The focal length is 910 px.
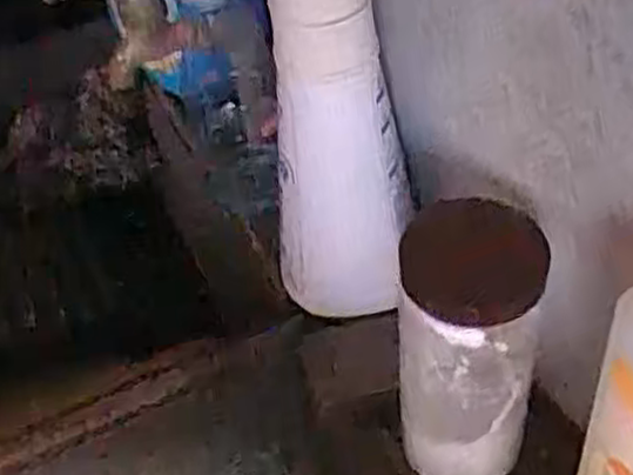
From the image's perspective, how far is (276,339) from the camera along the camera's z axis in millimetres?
536

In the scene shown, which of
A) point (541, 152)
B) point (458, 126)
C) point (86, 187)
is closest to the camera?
point (541, 152)

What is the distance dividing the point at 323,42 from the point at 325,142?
0.200 feet

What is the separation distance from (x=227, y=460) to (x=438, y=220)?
0.237 m

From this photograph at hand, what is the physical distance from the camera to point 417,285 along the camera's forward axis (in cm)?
37.9

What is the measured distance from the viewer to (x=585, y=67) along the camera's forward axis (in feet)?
1.192

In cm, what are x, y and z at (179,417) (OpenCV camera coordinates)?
(-7.8, 10.3, 52.7)

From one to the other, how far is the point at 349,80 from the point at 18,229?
472 mm

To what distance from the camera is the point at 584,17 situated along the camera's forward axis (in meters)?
0.352

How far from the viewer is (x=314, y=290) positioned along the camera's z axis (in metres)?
0.522

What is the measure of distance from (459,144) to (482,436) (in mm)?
144

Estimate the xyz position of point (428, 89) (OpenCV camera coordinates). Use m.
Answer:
(0.057, -0.076, 0.460)

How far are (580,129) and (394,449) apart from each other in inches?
8.81

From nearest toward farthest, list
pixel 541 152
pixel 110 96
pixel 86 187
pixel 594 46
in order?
pixel 594 46 → pixel 541 152 → pixel 110 96 → pixel 86 187

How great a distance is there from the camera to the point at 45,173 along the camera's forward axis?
773 millimetres

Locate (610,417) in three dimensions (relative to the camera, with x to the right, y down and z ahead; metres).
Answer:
(0.107, 0.066, 0.325)

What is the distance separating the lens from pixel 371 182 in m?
0.484

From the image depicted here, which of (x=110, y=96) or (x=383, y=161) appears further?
(x=110, y=96)

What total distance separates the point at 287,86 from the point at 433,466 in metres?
0.201

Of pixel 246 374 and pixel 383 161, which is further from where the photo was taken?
pixel 246 374

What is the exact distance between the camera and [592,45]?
35.4 cm

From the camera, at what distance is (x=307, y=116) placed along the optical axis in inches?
17.95

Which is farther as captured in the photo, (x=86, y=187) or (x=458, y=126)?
(x=86, y=187)
